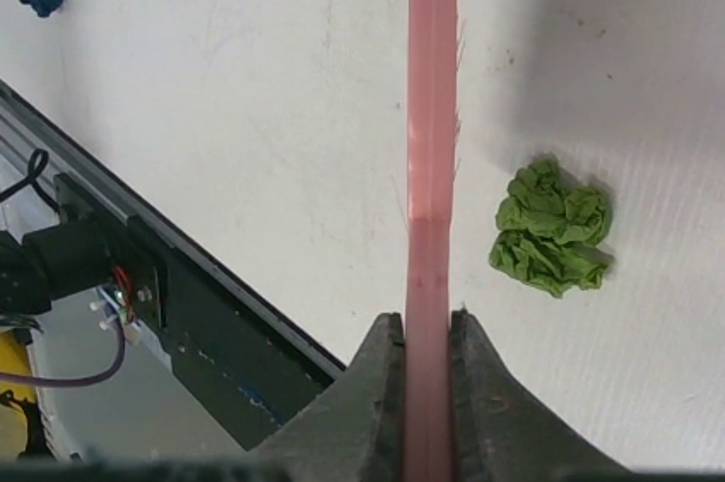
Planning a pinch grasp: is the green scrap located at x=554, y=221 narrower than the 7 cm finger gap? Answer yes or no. Yes
